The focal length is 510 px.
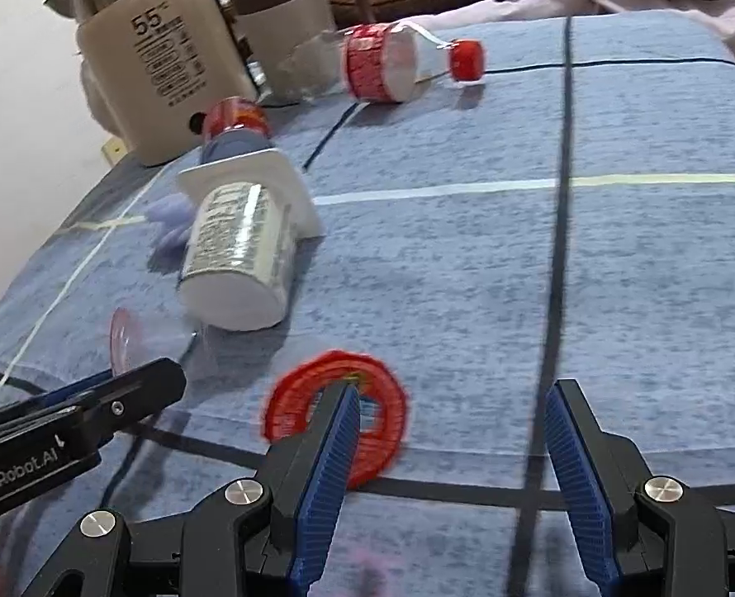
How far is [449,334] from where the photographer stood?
188mm

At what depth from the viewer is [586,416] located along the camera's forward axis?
0.10m

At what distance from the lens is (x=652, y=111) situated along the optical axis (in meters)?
0.24

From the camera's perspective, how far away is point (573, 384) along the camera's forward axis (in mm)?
109

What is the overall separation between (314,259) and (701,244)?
175 mm

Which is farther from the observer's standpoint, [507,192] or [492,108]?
[492,108]

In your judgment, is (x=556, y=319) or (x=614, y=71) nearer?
(x=556, y=319)

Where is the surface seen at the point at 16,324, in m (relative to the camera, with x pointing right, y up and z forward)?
(-0.267, -0.023, 0.318)

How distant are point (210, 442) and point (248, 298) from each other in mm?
60

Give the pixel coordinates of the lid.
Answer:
[370, 415]

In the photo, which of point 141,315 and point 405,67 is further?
point 405,67

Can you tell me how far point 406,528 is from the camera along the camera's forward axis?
142 mm

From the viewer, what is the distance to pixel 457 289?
20.2 cm

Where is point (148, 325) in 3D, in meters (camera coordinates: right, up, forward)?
(-0.119, -0.016, 0.257)

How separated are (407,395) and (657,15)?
1.358 feet

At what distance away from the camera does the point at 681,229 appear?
0.18 metres

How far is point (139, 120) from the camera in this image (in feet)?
1.33

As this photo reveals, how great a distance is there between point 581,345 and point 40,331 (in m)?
0.33
